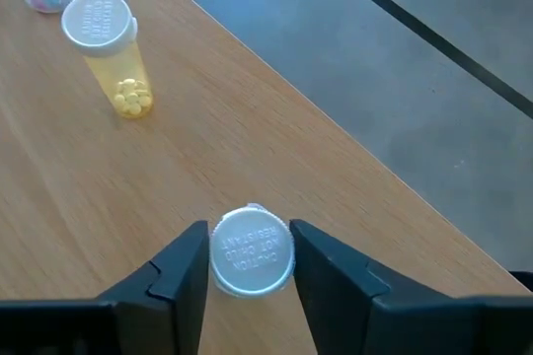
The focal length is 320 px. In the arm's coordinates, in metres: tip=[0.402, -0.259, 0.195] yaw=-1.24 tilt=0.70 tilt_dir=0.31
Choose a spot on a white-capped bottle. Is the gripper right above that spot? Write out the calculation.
White-capped bottle: pixel (252, 252)
Spot straight below the gripper: (253, 232)
Offset right in the picture ≈ -0.002 m
Offset up in the picture ≈ -0.009 m
Picture right, in the arm's axes = (cos(yaw), sin(yaw)) = (cos(-1.24), sin(-1.24)) = (0.325, -0.946)
Picture up, in the arm's axes = (-sin(yaw), cos(yaw)) = (0.946, 0.325)
Move = offset right × picture right + offset up × picture up = -0.002 × (0.325, -0.946) + (-0.009) × (0.946, 0.325) = (-0.009, -0.001) m
Target = tip + move = (0.402, -0.259) + (-0.009, -0.001) = (0.393, -0.260) m
Distance to move = √((-0.009)² + (-0.001)²) = 0.009 m
Lined up (within 0.02 m)? 0.009 < 0.02, so yes
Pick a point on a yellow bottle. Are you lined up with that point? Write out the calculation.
Yellow bottle: pixel (120, 69)
Spot straight below the gripper: (253, 232)
Offset right in the picture ≈ -0.057 m
Offset up in the picture ≈ 0.075 m
Picture right, in the arm's axes = (cos(yaw), sin(yaw)) = (cos(-1.24), sin(-1.24)) = (0.325, -0.946)
Picture up, in the arm's axes = (-sin(yaw), cos(yaw)) = (0.946, 0.325)
Move = offset right × picture right + offset up × picture up = -0.057 × (0.325, -0.946) + 0.075 × (0.946, 0.325) = (0.052, 0.078) m
Target = tip + move = (0.402, -0.259) + (0.052, 0.078) = (0.454, -0.181) m
Distance to move = √(0.052² + 0.078²) = 0.094 m
Lined up (within 0.02 m)? 0.094 ≥ 0.02, so no
